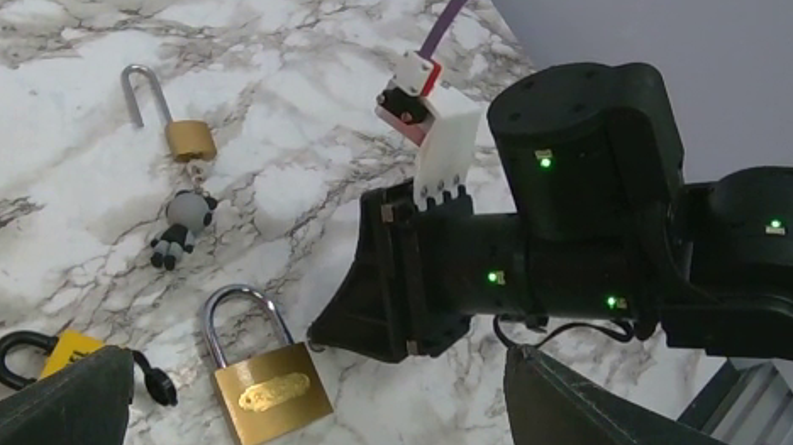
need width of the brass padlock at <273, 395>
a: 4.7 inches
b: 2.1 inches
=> b
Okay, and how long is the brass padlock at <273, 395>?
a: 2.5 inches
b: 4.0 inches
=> b
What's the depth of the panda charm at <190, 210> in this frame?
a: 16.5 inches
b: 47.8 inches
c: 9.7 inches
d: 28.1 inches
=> a
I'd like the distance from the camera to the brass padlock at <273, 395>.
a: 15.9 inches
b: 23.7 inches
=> a
